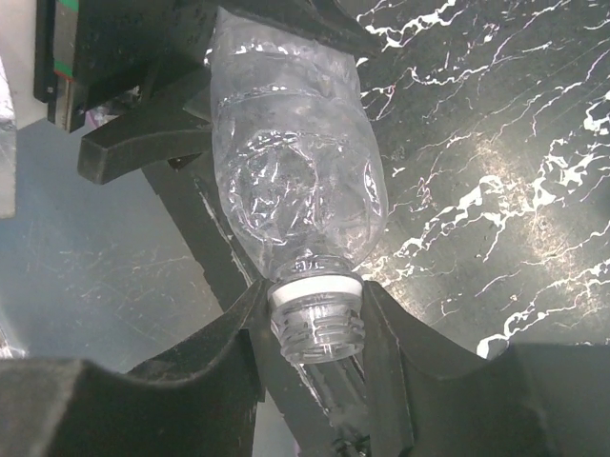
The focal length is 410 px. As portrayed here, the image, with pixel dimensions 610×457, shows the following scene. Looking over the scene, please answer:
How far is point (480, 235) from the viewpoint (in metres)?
0.43

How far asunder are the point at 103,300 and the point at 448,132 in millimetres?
520

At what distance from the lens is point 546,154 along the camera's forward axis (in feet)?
1.34

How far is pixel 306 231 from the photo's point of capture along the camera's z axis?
13.2cm

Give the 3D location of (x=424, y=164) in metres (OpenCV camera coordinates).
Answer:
(0.132, -0.070, 0.448)

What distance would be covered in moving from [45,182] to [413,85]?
54.6cm

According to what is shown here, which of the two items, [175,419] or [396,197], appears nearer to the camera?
[175,419]

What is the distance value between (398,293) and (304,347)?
0.35 metres

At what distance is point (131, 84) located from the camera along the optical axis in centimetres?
17.7

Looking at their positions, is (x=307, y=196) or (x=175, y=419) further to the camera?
(x=307, y=196)

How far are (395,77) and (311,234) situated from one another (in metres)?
0.38

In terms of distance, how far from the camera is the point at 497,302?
0.43 meters

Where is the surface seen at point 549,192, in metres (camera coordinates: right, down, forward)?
(0.250, -0.036, 0.408)

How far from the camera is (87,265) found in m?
0.61

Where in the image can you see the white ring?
[315,287]

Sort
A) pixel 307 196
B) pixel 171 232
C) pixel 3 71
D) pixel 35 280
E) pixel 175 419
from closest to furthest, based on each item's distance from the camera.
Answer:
1. pixel 175 419
2. pixel 3 71
3. pixel 307 196
4. pixel 171 232
5. pixel 35 280

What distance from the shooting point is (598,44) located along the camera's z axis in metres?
0.39

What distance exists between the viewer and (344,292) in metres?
0.13
